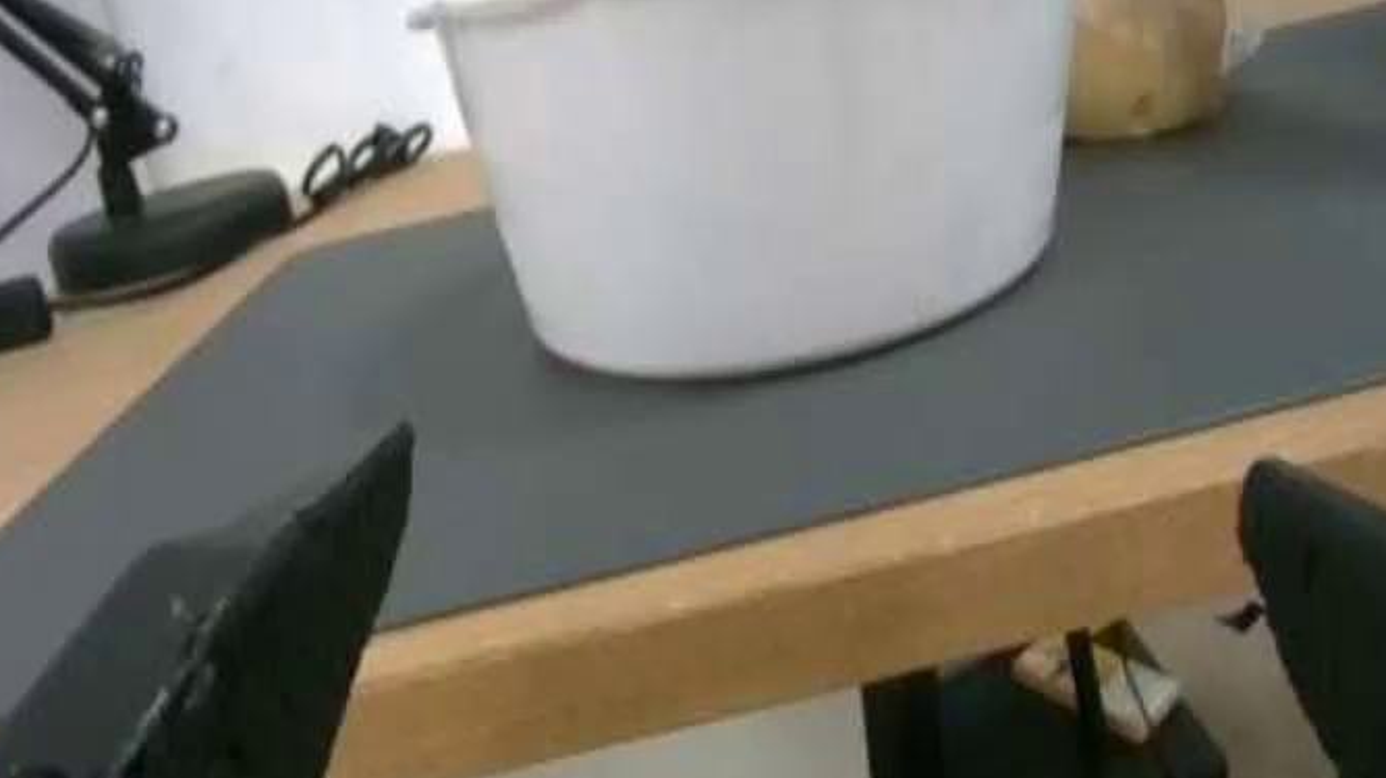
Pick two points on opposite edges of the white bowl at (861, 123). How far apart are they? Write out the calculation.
Actual size ≈ 18.2 cm
Endpoints: (495, 203), (1067, 79)
Size in the image = √((1067 − 495)² + (203 − 79)²) = 585 px
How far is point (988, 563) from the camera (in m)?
0.237
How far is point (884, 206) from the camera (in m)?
0.289
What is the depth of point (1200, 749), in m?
1.217
